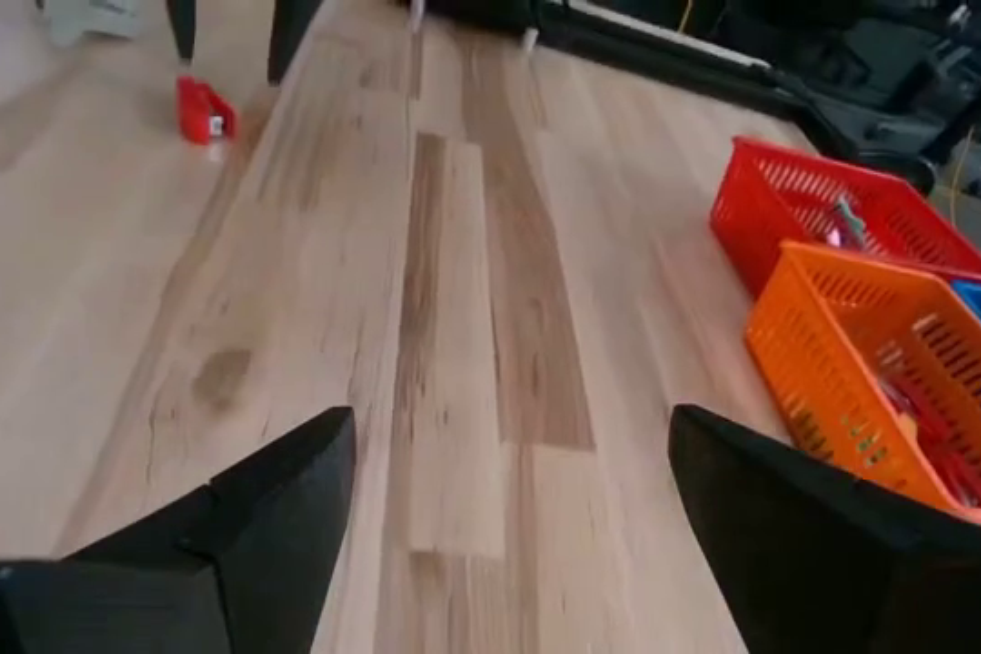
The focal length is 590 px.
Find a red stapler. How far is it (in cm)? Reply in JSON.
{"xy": [208, 120], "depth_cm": 30.6}
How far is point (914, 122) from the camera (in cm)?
352.7
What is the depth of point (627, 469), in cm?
24.8
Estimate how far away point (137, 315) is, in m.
0.229
